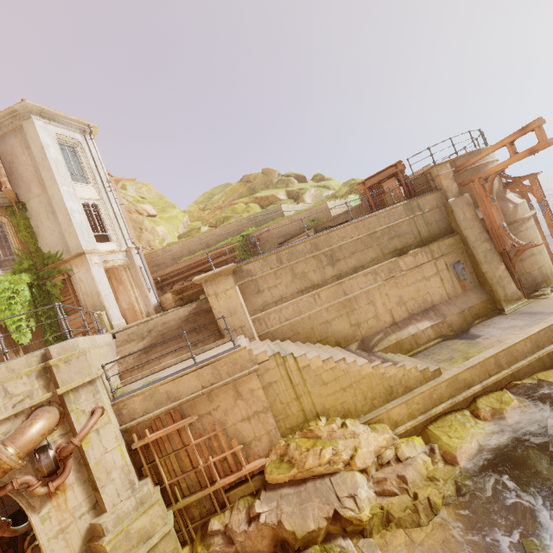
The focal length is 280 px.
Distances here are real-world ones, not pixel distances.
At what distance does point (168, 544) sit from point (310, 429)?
4.26 m

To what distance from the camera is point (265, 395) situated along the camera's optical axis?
7930mm

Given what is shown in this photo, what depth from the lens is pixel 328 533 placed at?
6.52m

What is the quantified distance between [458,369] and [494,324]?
3.73 metres

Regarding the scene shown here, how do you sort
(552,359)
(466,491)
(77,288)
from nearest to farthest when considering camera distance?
(466,491)
(552,359)
(77,288)

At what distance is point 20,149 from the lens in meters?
15.1

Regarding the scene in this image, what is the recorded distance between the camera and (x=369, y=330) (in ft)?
37.2

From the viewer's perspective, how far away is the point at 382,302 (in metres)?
11.5

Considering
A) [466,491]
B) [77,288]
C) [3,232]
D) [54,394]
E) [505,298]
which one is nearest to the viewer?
[54,394]

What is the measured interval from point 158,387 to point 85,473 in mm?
2244

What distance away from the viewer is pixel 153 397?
741 cm

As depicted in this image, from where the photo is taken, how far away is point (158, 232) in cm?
2328

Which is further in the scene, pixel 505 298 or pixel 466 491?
pixel 505 298

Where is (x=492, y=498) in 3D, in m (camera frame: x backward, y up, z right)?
(-6.62, -5.30, 5.16)

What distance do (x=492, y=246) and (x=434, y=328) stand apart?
4.59 metres

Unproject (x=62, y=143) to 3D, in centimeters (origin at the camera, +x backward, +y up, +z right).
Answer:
(-1639, 786, -1268)

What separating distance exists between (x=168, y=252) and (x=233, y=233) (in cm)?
484

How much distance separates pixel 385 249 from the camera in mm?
11953

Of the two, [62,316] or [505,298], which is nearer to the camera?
[62,316]

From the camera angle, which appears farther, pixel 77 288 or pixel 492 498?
pixel 77 288

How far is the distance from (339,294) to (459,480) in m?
6.51

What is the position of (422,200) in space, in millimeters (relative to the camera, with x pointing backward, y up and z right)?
(-12414, 3433, 6537)

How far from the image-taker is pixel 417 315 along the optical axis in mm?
11664
